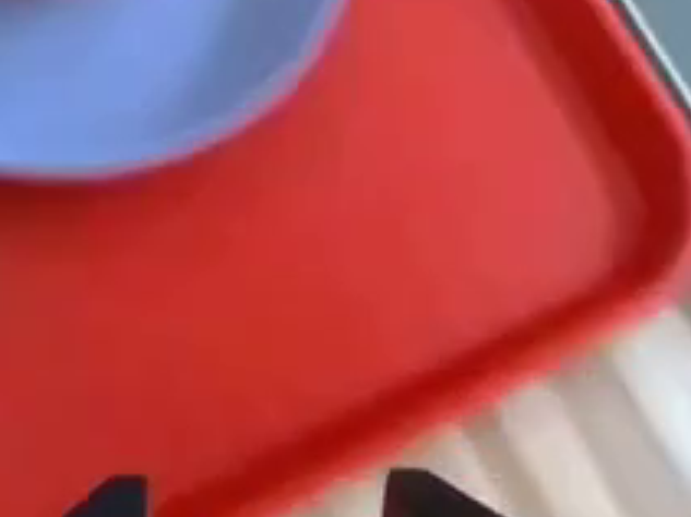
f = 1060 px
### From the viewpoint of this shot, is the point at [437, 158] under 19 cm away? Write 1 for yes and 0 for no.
0

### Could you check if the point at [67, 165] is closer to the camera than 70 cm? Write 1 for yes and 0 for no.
1

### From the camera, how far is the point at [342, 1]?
about 46.6 cm

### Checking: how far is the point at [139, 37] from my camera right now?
about 42.2 cm

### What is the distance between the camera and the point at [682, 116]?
about 47.5 cm

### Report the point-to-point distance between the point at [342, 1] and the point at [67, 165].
about 15.9 cm

